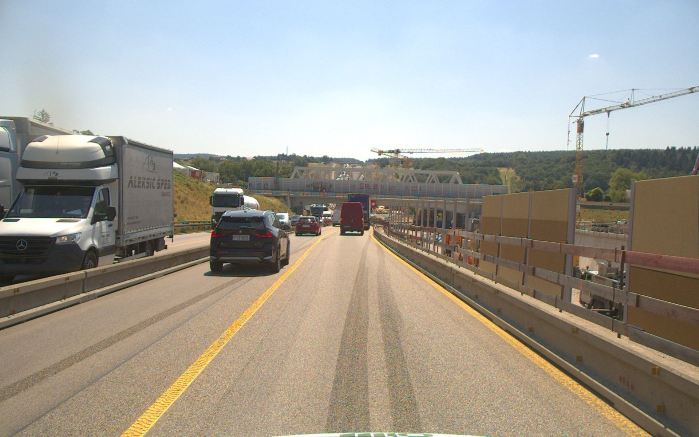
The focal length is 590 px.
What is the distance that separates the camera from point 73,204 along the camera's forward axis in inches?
588

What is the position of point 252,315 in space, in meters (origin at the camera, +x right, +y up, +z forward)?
(-1.58, -1.47, 9.01)

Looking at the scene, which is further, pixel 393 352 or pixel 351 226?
pixel 351 226

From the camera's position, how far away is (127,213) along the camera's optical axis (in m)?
15.0

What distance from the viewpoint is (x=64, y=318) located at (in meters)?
8.73

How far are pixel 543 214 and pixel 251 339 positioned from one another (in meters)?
21.3

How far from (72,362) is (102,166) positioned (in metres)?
8.94

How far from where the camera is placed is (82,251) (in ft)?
42.0

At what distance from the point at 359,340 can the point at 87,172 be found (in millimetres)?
9403

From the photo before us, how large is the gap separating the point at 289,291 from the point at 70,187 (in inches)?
243

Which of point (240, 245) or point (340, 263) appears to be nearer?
point (240, 245)

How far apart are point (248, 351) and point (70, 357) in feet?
6.15

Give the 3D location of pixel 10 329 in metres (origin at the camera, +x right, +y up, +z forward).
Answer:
(-4.62, -1.47, 7.88)

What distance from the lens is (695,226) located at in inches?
588

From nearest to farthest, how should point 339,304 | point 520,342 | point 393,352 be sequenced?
point 393,352, point 520,342, point 339,304

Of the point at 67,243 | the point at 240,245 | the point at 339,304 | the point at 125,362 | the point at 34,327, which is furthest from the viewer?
the point at 240,245

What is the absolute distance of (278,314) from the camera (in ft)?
30.3

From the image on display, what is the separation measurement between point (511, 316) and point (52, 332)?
622 cm

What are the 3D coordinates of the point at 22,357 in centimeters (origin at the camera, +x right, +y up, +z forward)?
(-359, -147, 634)

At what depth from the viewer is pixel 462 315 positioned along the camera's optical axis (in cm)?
955

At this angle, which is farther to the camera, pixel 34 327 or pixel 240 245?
pixel 240 245

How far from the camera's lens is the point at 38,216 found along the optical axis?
13567 millimetres

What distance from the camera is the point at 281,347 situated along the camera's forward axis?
22.6ft
